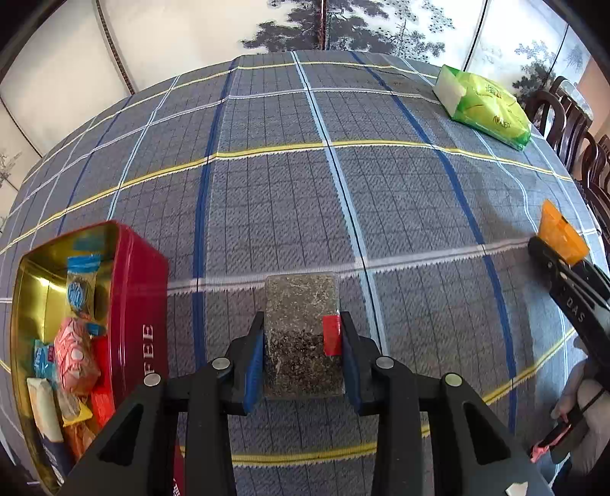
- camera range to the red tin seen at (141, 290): 4.1 inches
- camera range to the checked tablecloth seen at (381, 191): 6.4 inches
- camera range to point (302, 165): 6.7 inches
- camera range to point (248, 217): 6.1 inches
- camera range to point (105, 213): 6.4 inches
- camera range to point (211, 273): 5.4 inches
